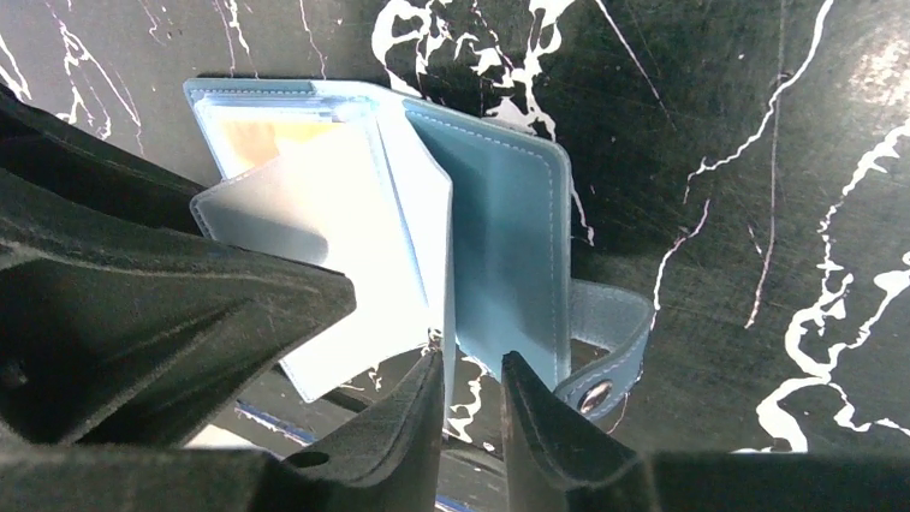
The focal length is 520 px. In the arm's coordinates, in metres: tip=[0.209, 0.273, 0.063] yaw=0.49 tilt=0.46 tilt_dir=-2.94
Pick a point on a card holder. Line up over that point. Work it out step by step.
Card holder: at (474, 179)
Going straight down, the gripper lands at: (494, 320)
Offset right in the picture ≈ -0.008 m
Offset up in the picture ≈ 0.044 m
Picture right, in the arm's axes = (cos(yaw), sin(yaw)) = (cos(0.49), sin(0.49)) = (0.882, 0.471)
Picture up, in the arm's axes = (-sin(yaw), cos(yaw)) = (-0.471, 0.882)
Move = offset right × picture right + offset up × picture up = -0.008 × (0.882, 0.471) + 0.044 × (-0.471, 0.882) = (-0.028, 0.035) m
Target = tip + move = (0.209, 0.273) + (-0.028, 0.035) = (0.181, 0.308) m
Length of the move = √((-0.028)² + 0.035²) = 0.045 m
Lined up before moving (within 0.02 m)? 0.045 ≥ 0.02, so no
